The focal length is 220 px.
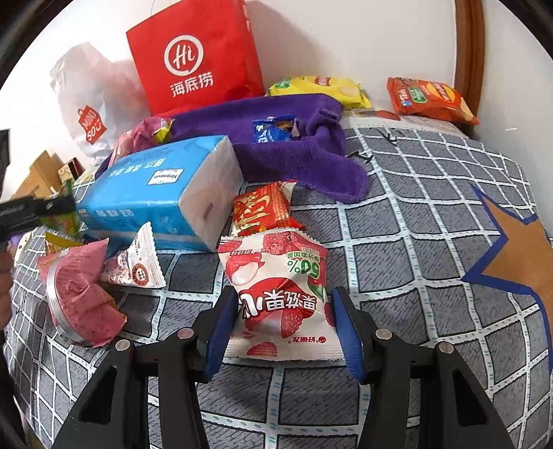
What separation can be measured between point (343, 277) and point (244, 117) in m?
0.316

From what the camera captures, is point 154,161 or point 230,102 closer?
point 154,161

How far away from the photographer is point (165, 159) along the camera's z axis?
149 millimetres

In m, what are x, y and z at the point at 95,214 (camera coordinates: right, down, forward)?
(-0.159, -0.011, 0.145)

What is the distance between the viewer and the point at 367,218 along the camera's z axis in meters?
0.153

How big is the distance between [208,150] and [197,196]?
40 millimetres

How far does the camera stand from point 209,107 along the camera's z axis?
351mm

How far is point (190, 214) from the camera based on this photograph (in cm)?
12.8

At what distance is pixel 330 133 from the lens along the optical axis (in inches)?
7.63

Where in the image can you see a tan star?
[524,263]

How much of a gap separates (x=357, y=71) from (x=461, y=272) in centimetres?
44.1

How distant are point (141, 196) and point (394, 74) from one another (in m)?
0.508

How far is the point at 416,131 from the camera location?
9.23 inches

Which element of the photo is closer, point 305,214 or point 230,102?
point 305,214

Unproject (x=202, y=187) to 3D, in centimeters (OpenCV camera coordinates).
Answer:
(-4.9, -2.4, 13.8)

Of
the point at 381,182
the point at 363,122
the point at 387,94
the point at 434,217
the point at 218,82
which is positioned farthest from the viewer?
the point at 387,94

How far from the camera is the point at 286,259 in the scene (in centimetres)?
10.9

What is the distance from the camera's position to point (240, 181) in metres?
0.200
